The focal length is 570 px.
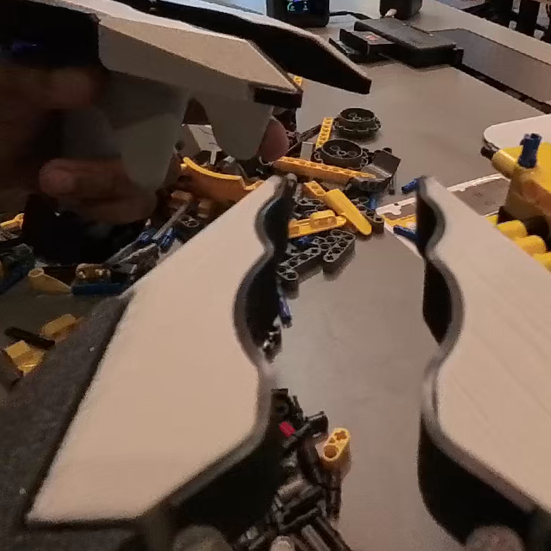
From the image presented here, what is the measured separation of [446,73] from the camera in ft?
1.895

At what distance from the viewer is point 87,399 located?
0.083 m

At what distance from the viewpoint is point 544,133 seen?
1.455 ft

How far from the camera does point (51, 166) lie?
240 millimetres

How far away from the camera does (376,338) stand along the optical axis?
0.275 metres

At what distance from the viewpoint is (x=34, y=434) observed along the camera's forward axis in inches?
3.10

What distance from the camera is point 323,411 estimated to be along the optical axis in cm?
24.3

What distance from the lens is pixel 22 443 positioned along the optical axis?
0.078 meters

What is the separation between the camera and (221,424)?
77 millimetres
